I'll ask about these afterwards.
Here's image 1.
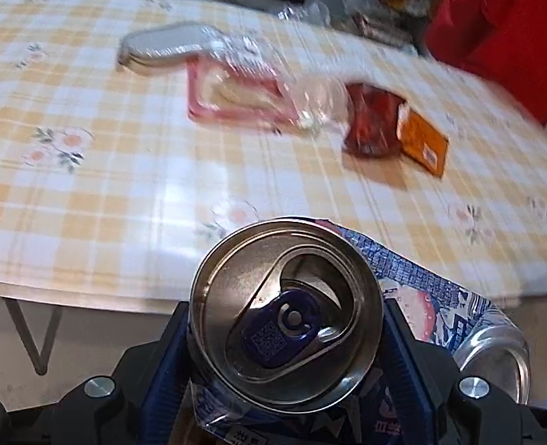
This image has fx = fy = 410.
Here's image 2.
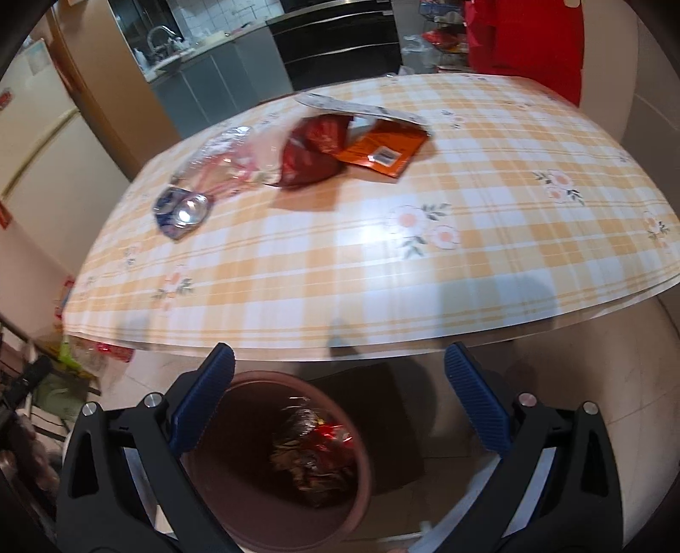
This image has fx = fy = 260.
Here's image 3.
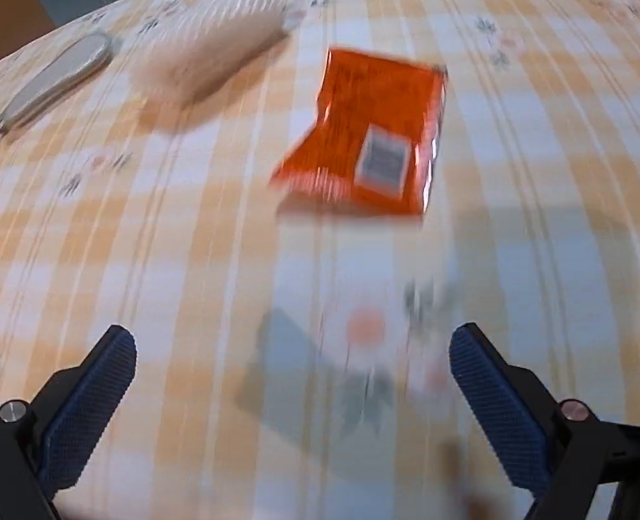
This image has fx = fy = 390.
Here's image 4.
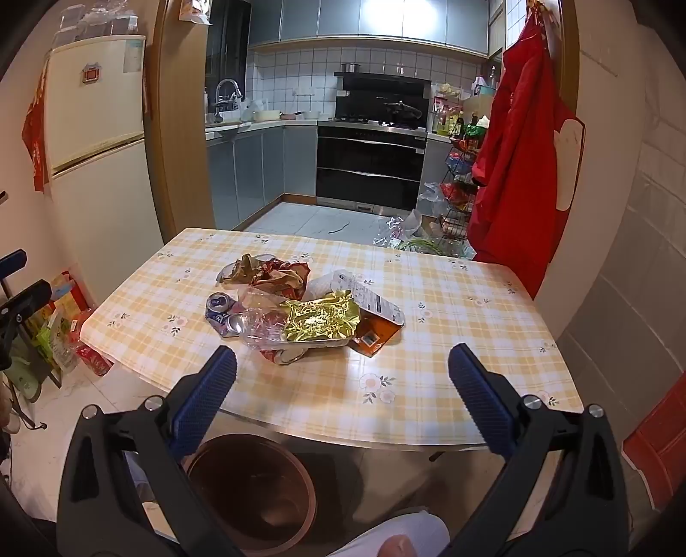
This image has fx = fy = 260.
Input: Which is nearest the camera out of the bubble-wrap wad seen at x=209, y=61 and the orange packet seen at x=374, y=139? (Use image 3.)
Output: I'd say the orange packet.
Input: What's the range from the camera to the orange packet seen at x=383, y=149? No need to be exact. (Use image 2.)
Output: Roughly 11 in from the viewpoint.
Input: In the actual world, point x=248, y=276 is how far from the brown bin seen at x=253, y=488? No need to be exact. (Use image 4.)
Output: approx 21 in
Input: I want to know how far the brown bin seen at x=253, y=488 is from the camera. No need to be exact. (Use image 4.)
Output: 18 in or so.
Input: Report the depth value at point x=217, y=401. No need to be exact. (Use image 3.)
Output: I'd say 6 in.
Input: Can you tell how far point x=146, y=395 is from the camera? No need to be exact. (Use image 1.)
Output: I'd say 3 in.
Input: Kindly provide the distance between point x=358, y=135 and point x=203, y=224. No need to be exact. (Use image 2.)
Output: Best guess: 10 in.
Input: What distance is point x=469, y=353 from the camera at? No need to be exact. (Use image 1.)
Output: I'd estimate 5 in.
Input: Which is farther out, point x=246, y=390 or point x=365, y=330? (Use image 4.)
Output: Looks like point x=365, y=330.
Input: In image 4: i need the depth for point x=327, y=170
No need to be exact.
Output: About 86 in.
